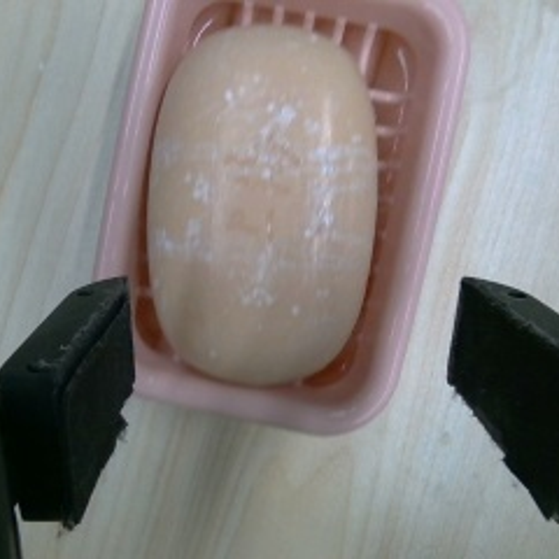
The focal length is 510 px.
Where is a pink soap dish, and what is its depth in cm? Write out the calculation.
Location: (404, 38)
Opposite edges: (116, 162), (433, 227)
Apparent size = √((433 − 116)² + (227 − 162)²) = 324 px
Real size ≈ 8.5 cm
Depth = focal length × real size / apparent size = 510 × 8.5 / 324 = 13.4 cm
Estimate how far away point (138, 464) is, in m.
0.170
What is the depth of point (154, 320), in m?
0.146
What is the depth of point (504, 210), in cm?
15.9
